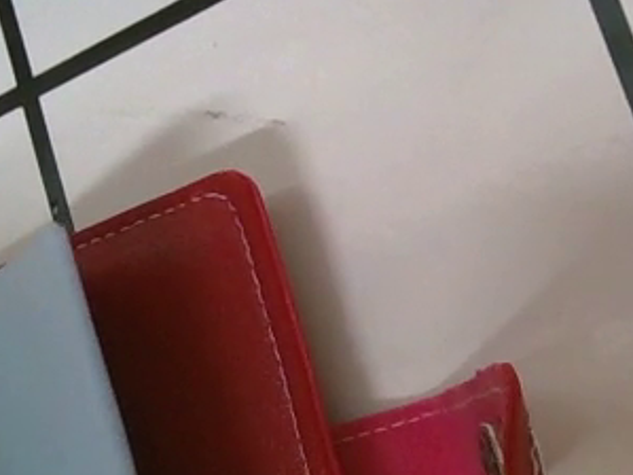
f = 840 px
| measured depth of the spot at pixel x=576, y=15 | 12.0 cm |
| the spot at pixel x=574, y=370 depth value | 11.7 cm |
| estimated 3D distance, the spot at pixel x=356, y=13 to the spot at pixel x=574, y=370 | 6.5 cm |
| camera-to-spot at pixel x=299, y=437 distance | 12.2 cm |
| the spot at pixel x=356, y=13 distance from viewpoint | 13.4 cm |
